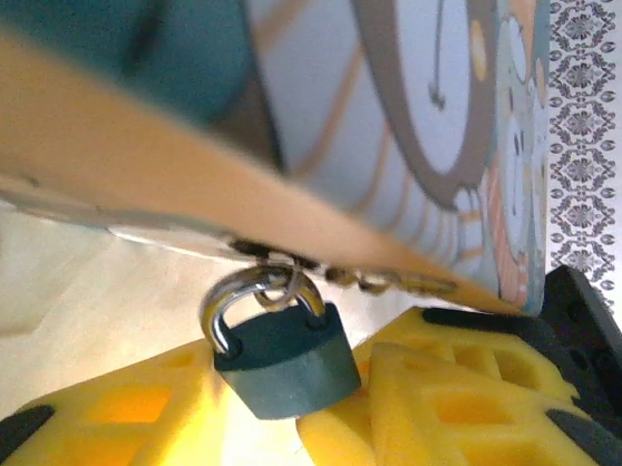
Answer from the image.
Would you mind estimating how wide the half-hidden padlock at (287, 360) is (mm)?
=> Roughly 24 millimeters
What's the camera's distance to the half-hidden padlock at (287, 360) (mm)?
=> Roughly 76 millimeters
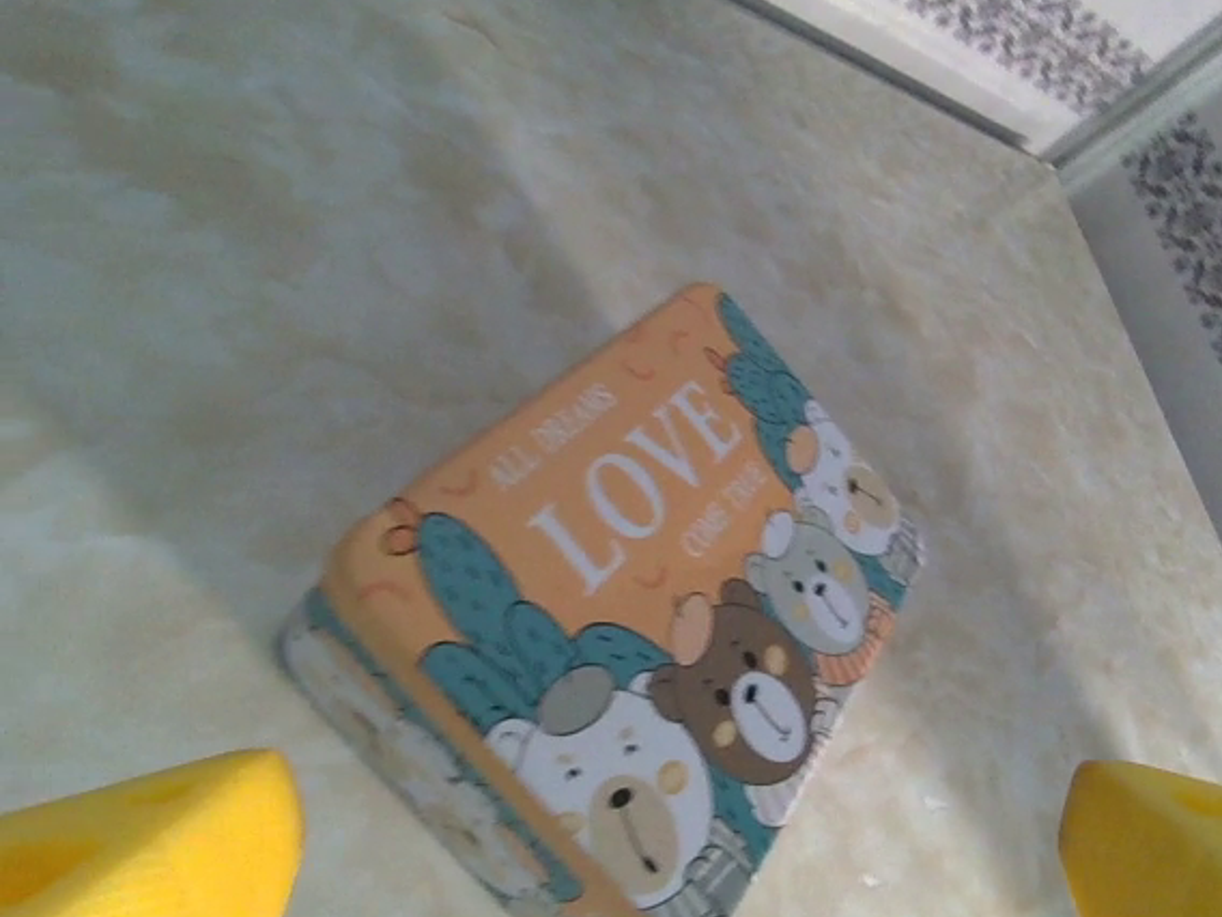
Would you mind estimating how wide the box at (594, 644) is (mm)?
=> Roughly 127 millimeters
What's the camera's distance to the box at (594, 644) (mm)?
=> Roughly 210 millimeters
